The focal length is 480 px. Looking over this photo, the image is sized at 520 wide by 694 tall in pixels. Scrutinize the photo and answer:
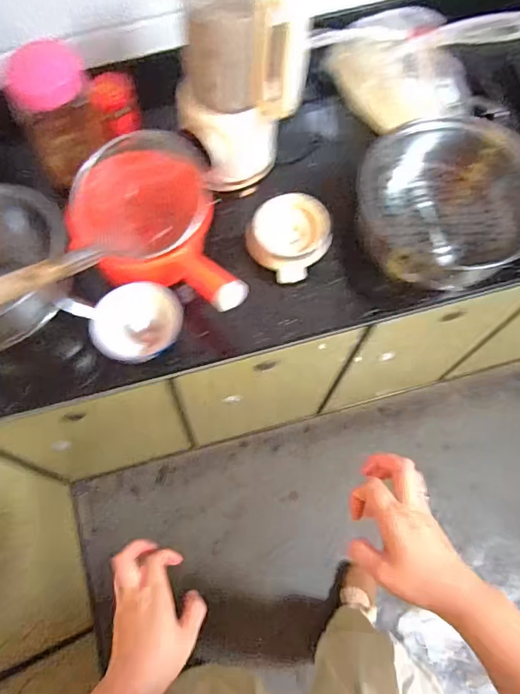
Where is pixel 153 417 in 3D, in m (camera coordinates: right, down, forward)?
(-0.300, 0.201, 1.314)

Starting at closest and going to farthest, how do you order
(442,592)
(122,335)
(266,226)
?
(442,592) < (122,335) < (266,226)

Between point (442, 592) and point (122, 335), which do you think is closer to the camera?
point (442, 592)

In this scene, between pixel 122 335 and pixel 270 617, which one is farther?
pixel 270 617

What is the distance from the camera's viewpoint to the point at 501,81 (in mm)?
976

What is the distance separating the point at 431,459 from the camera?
149.1 centimetres

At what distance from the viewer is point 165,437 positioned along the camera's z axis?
1359mm

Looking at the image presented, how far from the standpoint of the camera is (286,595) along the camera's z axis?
127.4cm

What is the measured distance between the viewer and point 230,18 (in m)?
0.63

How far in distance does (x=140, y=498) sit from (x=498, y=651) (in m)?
1.16

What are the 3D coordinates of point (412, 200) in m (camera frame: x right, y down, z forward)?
(0.247, -0.235, 0.853)

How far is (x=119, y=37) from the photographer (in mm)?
882

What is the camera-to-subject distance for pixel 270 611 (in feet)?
4.12

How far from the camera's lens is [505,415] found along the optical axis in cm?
150.5

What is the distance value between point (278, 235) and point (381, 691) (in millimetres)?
640

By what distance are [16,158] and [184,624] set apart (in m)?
0.84

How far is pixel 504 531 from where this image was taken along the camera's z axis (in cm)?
141.5

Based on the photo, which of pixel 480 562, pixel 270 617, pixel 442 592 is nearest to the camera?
pixel 442 592

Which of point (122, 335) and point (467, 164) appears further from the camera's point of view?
point (467, 164)

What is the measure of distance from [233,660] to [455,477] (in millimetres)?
826

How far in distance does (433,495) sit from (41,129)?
1370 mm

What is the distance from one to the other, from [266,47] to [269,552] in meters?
1.17

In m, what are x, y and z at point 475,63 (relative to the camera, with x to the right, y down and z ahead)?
(0.386, -0.507, 0.982)
